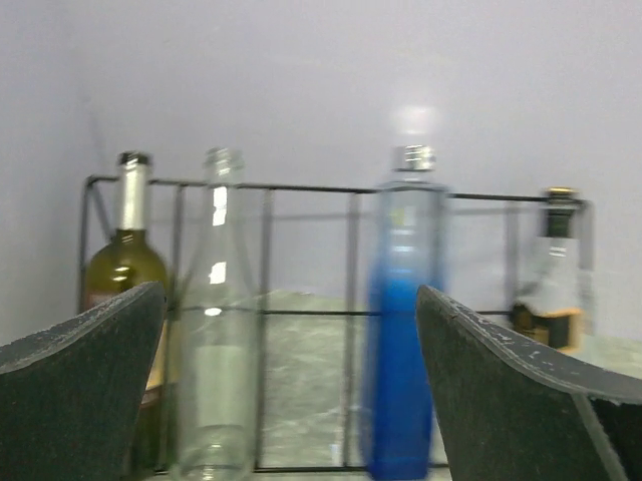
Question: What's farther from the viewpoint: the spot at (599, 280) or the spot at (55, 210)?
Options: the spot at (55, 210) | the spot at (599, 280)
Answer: the spot at (599, 280)

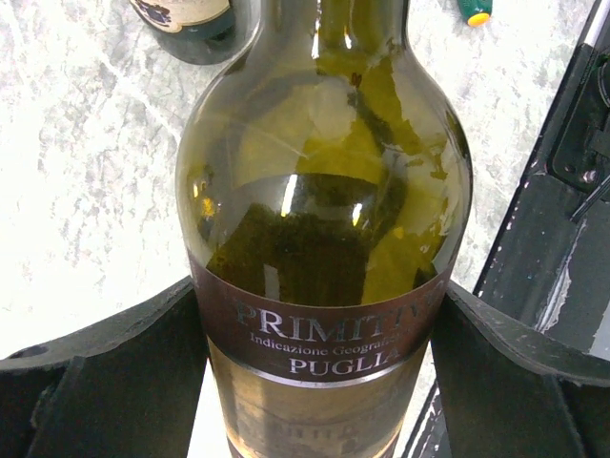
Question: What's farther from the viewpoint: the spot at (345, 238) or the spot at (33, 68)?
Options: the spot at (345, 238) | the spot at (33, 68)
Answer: the spot at (33, 68)

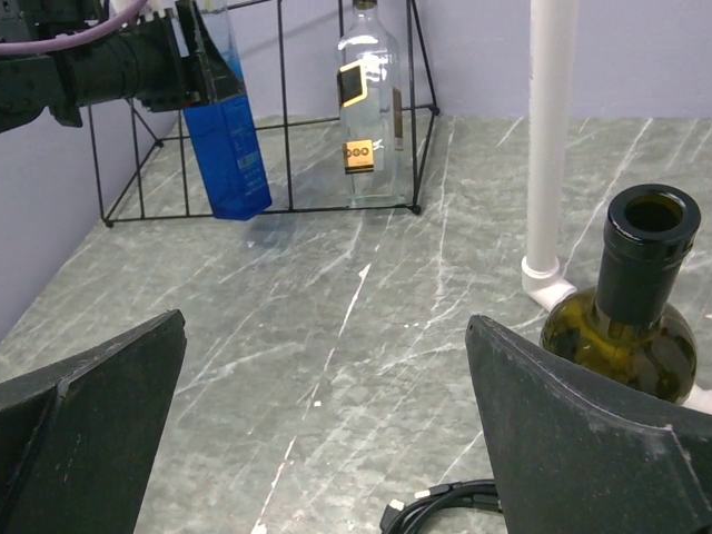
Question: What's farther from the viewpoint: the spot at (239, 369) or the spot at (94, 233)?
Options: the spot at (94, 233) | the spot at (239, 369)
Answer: the spot at (94, 233)

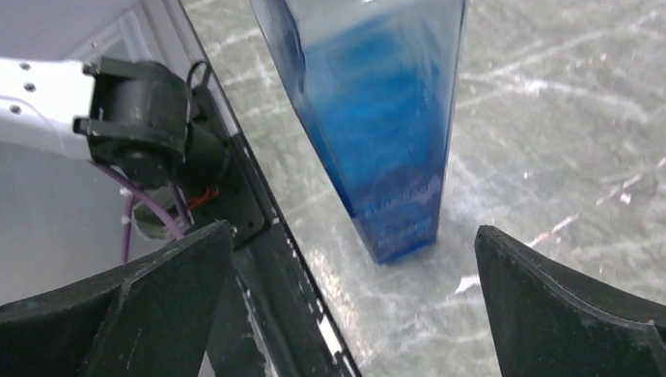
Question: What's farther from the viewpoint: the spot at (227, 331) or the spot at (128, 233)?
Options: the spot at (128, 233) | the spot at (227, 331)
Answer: the spot at (128, 233)

